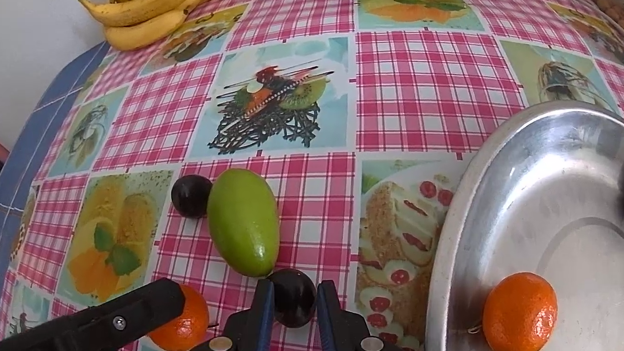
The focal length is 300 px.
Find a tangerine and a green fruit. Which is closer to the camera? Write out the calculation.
Tangerine: at (522, 306), depth: about 8.4 cm
Green fruit: at (242, 212), depth: about 13.7 cm
Depths: 8.4 < 13.7
Closer: tangerine
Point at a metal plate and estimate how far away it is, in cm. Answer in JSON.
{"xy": [538, 202], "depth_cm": 12.0}
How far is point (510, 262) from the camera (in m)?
0.115
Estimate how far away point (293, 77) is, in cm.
20.8
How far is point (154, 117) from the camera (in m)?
0.241
